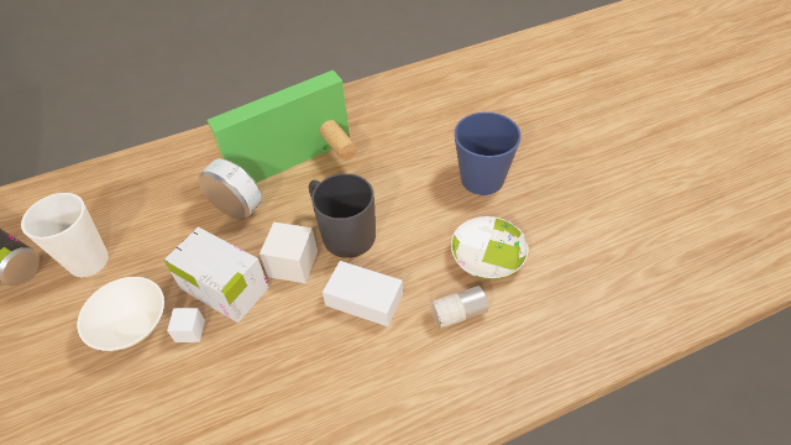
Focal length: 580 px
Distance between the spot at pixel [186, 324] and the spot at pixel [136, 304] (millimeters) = 90
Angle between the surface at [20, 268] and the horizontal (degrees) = 90
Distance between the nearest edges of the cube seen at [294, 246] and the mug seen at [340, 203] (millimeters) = 9
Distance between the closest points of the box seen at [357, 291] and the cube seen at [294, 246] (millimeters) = 38
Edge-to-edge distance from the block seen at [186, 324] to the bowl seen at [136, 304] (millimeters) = 10
